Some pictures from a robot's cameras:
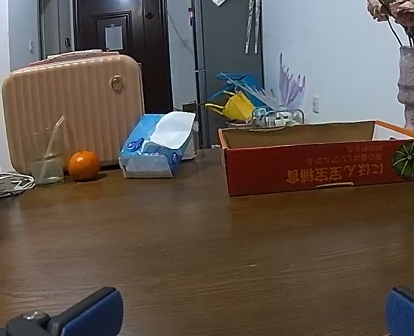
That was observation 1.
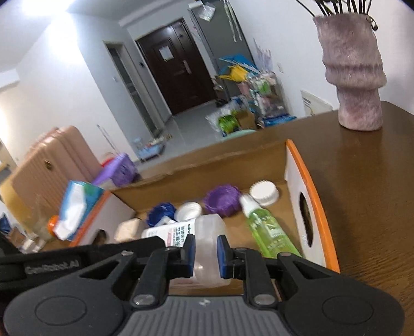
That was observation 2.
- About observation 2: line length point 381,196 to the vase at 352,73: 22 cm
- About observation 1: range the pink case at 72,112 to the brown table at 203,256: 53 cm
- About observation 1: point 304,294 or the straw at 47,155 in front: point 304,294
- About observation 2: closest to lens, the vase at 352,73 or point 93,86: the vase at 352,73
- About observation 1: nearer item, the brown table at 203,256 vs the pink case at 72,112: the brown table
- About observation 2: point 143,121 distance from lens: 336 cm
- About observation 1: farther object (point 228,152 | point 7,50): point 7,50
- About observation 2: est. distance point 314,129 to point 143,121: 332 cm
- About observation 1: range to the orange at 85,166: 77 cm
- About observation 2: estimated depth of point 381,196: 19 cm
